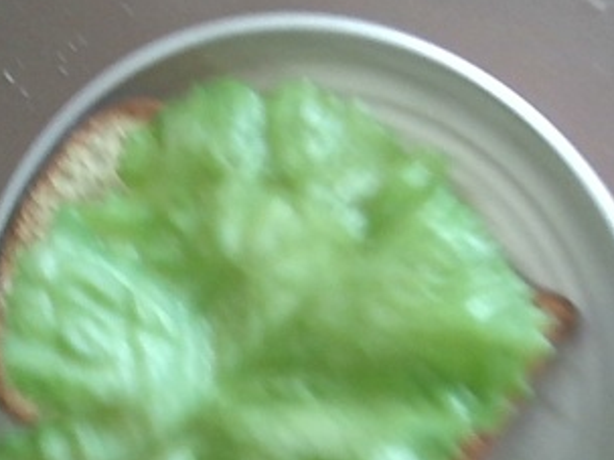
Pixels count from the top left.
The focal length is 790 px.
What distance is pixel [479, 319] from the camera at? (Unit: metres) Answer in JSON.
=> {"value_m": 0.154}
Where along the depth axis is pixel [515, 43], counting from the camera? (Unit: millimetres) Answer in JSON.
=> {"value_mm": 202}
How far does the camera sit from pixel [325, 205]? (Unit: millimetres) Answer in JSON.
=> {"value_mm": 171}
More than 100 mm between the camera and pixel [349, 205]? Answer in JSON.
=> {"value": true}
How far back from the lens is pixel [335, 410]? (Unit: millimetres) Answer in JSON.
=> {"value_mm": 158}
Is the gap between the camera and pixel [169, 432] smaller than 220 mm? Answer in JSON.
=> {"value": true}
